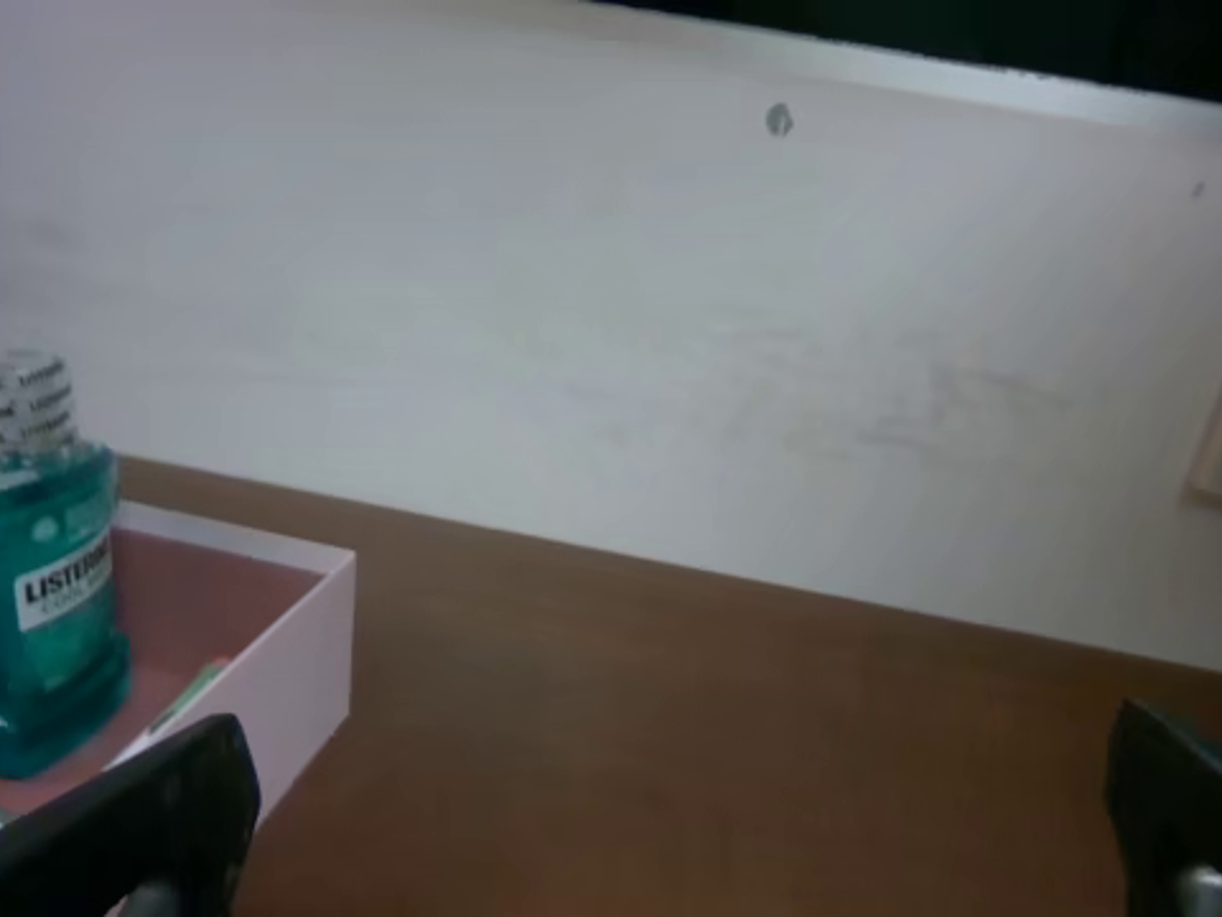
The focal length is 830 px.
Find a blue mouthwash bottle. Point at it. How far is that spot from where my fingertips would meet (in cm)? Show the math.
Where the fingertips would meet: at (650, 759), depth ~ 9.5 cm
Blue mouthwash bottle: at (29, 508), depth ~ 31.8 cm
Forward = object depth - fingertip depth = 31.8 - 9.5 = 22.3 cm
Right of the fingertips ~ -24.2 cm
Down from the fingertips ~ -1.4 cm
Total distance = sqrt(forward**2 + right**2 + down**2) = sqrt(22.3**2 + (-24.2)**2 + (-1.4)**2) = 32.9 cm
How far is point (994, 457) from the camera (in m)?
0.596
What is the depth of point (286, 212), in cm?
61.2
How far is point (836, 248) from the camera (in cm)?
57.0
